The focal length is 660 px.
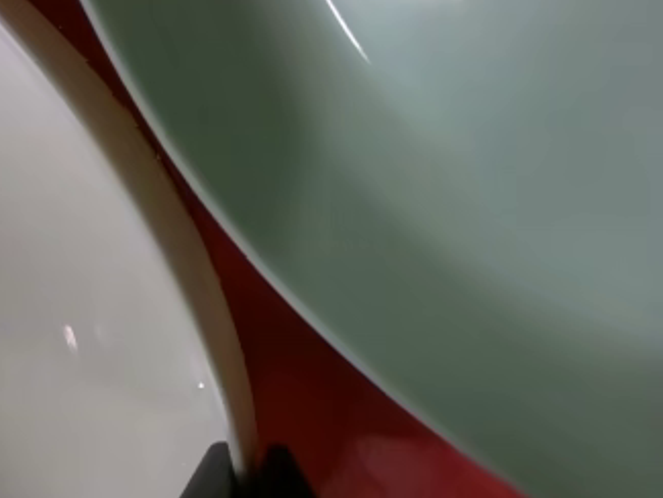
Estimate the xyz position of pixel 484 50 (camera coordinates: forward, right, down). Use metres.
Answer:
(0.075, 0.017, -0.022)

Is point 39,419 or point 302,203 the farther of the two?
point 39,419

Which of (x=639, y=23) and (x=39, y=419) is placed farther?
(x=39, y=419)

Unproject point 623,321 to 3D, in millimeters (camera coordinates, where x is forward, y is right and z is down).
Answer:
(81, 33, 8)

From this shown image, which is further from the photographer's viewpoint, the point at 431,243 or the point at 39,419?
the point at 39,419

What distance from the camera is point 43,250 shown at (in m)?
0.10

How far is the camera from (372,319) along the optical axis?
7.6 cm

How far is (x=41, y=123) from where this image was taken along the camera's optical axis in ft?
0.30

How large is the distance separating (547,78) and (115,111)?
0.06 m

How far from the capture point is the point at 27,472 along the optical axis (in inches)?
4.95

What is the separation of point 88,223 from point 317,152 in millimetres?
39

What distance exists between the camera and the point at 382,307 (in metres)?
0.08

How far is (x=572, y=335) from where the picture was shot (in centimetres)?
8.2

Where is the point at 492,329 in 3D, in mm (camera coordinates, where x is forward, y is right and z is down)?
(80, 18, 9)

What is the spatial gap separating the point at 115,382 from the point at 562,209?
73 millimetres

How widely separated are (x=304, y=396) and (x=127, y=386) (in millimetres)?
29

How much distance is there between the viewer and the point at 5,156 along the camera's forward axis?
0.318 feet

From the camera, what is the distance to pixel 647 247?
0.259ft

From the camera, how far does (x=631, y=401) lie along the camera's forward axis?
78mm

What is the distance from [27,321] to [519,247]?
0.08 metres

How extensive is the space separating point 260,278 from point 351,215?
27 millimetres
